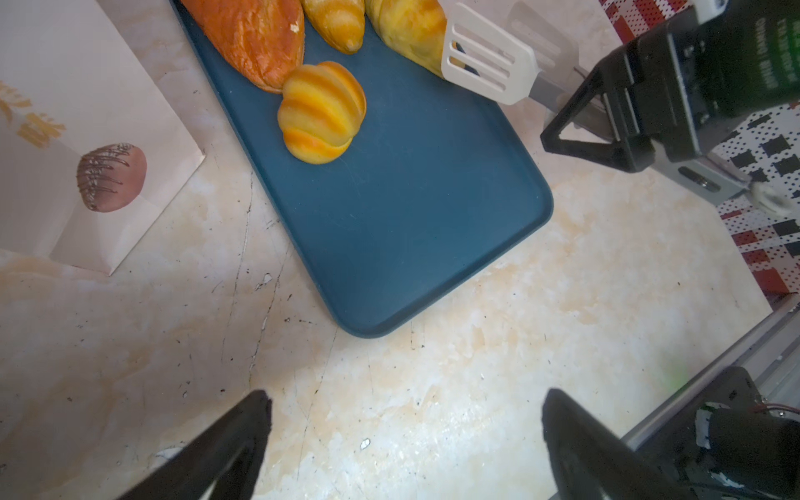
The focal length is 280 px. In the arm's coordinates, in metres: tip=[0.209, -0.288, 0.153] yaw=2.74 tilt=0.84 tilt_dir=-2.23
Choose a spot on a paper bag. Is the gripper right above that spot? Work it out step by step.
Paper bag: pixel (81, 99)
Where the gripper would land: (355, 377)
Offset right in the image: about -0.153 m
Offset up in the image: about 0.130 m
Image right, in the arm's axes = (cos(yaw), sin(yaw)) = (cos(2.74), sin(2.74)) = (-0.920, 0.391)
Image up, in the arm's axes = (-sin(yaw), cos(yaw)) = (-0.391, -0.920)
Move = offset right * image right + offset up * image up = -0.153 * (-0.920, 0.391) + 0.130 * (-0.391, -0.920) = (0.090, -0.179) m
Goal = tip + move = (0.209, -0.288) + (0.090, -0.179) = (0.299, -0.467) m
Length of the move = sqrt(0.090^2 + (-0.179)^2) = 0.200 m
Lined up (within 0.02 m)? 0.200 >= 0.02, so no
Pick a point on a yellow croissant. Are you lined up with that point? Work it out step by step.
Yellow croissant: pixel (334, 16)
Where the gripper would land: (355, 377)
Offset right in the image: about -0.040 m
Offset up in the image: about 0.302 m
Image right, in the arm's axes = (cos(yaw), sin(yaw)) = (cos(2.74), sin(2.74)) = (-0.920, 0.391)
Image up, in the arm's axes = (-sin(yaw), cos(yaw)) = (-0.391, -0.920)
Move = offset right * image right + offset up * image up = -0.040 * (-0.920, 0.391) + 0.302 * (-0.391, -0.920) = (-0.081, -0.293) m
Goal = tip + move = (0.209, -0.288) + (-0.081, -0.293) = (0.128, -0.581) m
Length of the move = sqrt((-0.081)^2 + (-0.293)^2) = 0.304 m
Lined up (within 0.02 m)? 0.304 >= 0.02, so no
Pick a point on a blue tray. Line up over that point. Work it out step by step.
Blue tray: pixel (401, 217)
Where the gripper would land: (355, 377)
Offset right in the image: about 0.036 m
Offset up in the image: about 0.130 m
Image right, in the arm's axes = (cos(yaw), sin(yaw)) = (cos(2.74), sin(2.74)) = (-0.920, 0.391)
Image up, in the arm's axes = (-sin(yaw), cos(yaw)) = (-0.391, -0.920)
Move = offset right * image right + offset up * image up = 0.036 * (-0.920, 0.391) + 0.130 * (-0.391, -0.920) = (-0.084, -0.106) m
Goal = tip + move = (0.209, -0.288) + (-0.084, -0.106) = (0.125, -0.394) m
Length of the move = sqrt((-0.084)^2 + (-0.106)^2) = 0.135 m
Lined up before the move (within 0.02 m)? 0.135 >= 0.02, so no
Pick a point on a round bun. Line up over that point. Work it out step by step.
Round bun: pixel (112, 169)
Where the gripper would land: (355, 377)
Offset right in the image: about -0.160 m
Offset up in the image: about 0.118 m
Image right, in the arm's axes = (cos(yaw), sin(yaw)) = (cos(2.74), sin(2.74)) = (-0.920, 0.391)
Image up, in the arm's axes = (-sin(yaw), cos(yaw)) = (-0.391, -0.920)
Move = offset right * image right + offset up * image up = -0.160 * (-0.920, 0.391) + 0.118 * (-0.391, -0.920) = (0.101, -0.171) m
Goal = tip + move = (0.209, -0.288) + (0.101, -0.171) = (0.310, -0.459) m
Length of the move = sqrt(0.101^2 + (-0.171)^2) = 0.199 m
Lined up before the move (within 0.02 m)? 0.199 >= 0.02, so no
